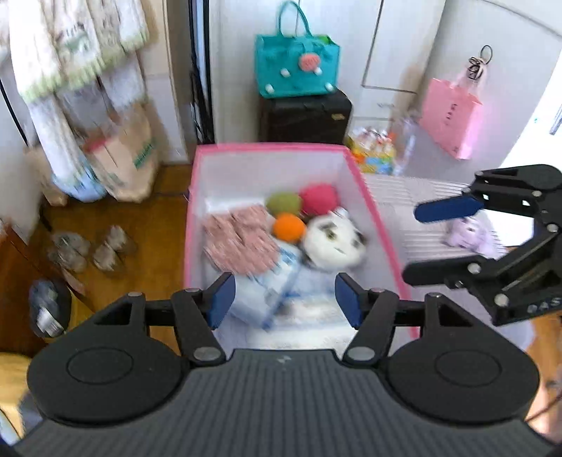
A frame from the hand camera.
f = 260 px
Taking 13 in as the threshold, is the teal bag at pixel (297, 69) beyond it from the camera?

Yep

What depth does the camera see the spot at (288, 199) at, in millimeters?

Maybe 373 mm.

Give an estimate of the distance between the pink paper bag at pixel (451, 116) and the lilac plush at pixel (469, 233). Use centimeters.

The distance is about 74.7 cm.

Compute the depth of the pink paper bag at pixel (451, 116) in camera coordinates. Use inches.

33.7 in, roughly.

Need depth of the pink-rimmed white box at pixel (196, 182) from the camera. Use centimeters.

That's 29.0 cm.

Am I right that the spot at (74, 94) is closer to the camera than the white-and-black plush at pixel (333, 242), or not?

Nope

